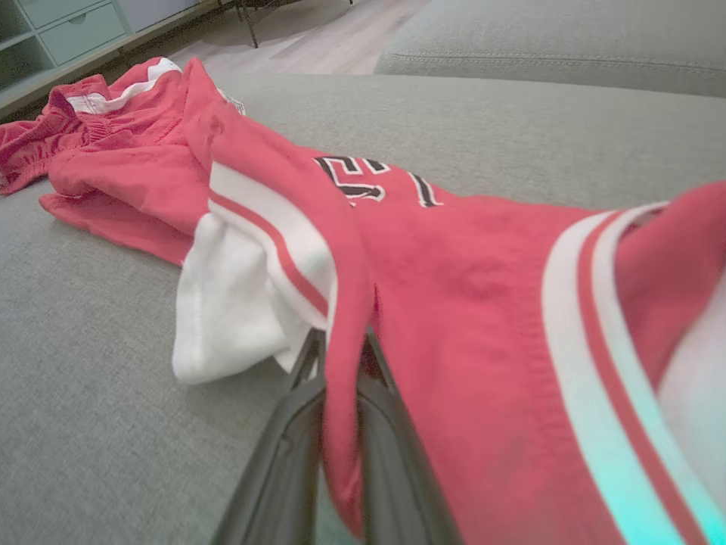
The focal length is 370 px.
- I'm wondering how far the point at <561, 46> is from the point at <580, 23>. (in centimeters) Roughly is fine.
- 4 centimeters.
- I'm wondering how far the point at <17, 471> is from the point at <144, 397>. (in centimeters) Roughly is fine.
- 7 centimeters.
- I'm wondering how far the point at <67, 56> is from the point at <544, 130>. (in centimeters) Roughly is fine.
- 221 centimeters.
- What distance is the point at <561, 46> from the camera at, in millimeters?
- 449 millimeters.
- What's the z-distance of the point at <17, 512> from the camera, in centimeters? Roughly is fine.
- 13 centimeters.
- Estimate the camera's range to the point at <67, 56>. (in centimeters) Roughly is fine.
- 163 centimeters.
